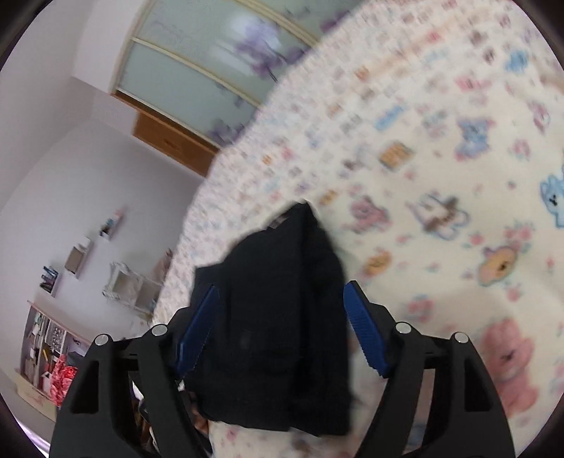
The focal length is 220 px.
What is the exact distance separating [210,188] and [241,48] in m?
1.529

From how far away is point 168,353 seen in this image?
6.4 centimetres

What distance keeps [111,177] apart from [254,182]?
10.048 ft

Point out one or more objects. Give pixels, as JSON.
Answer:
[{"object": "pants", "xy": [279, 317]}]

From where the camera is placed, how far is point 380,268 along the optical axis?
0.147 metres

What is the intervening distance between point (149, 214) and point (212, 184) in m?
2.089

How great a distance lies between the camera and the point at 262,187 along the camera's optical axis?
0.456 m

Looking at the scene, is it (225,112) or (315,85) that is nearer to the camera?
(315,85)

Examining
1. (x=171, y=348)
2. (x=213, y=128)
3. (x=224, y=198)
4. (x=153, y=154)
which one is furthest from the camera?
(x=153, y=154)

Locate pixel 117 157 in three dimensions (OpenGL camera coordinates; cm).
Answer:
(-253.1, 111.2, -250.5)

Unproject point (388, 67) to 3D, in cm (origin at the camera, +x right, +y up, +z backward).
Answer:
(16.8, 25.4, -23.8)

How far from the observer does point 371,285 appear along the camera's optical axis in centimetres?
14.6

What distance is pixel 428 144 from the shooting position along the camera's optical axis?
145 millimetres

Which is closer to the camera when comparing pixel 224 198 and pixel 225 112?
pixel 224 198

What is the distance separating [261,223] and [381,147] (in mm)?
238

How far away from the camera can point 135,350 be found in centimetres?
6.2

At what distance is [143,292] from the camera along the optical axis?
1.965 metres

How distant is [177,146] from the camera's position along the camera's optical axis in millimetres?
2975
